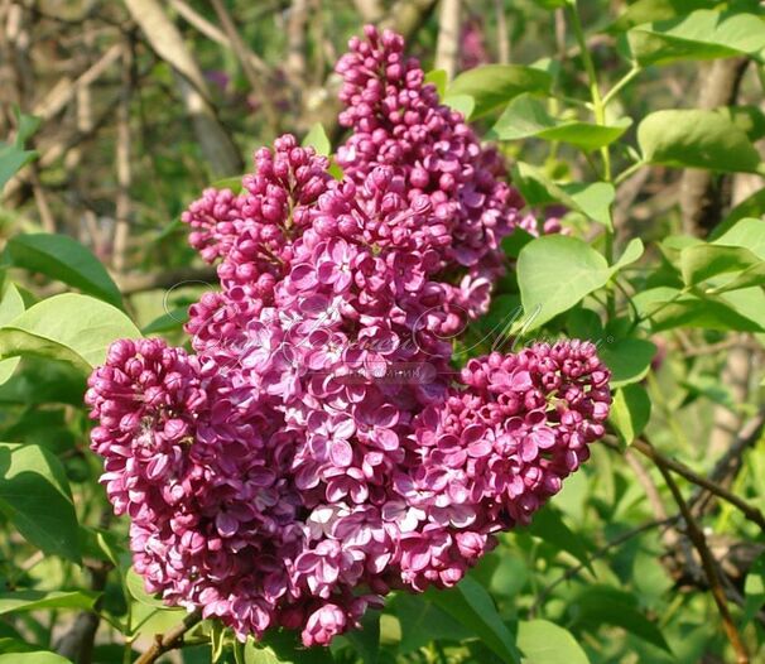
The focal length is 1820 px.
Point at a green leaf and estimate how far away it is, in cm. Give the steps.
Location: (553, 128)
Edge pixels: (499, 119), (620, 135)
Apparent size = sqrt((620 - 499)**2 + (135 - 119)**2) = 122 px
Real size ~ 5.0 cm
Depth = focal length * real size / apparent size = 1820 * 5.0 / 122 = 74.6 cm
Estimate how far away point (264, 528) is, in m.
0.604
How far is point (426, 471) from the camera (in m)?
0.601
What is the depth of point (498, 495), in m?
0.591
